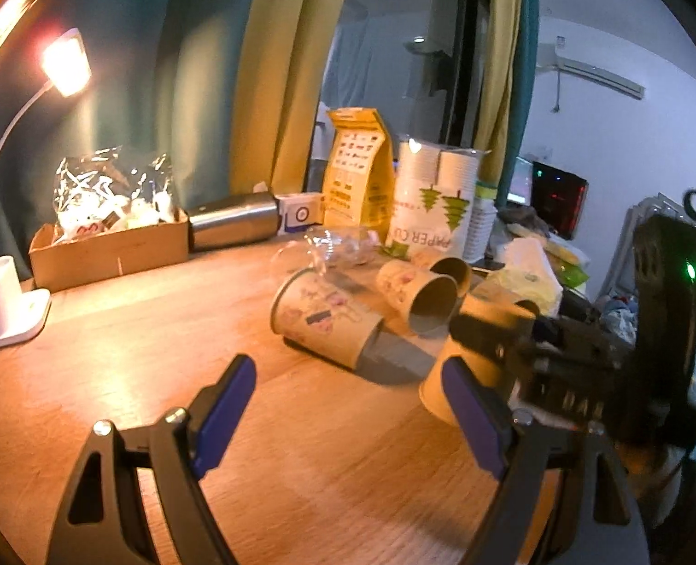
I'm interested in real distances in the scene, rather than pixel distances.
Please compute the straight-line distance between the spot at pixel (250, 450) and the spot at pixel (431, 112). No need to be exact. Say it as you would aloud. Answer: One thousand nine hundred eighty-seven millimetres.
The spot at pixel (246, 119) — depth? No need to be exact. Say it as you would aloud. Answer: Four hundred one millimetres.
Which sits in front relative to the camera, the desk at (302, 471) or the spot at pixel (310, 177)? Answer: The desk at (302, 471).
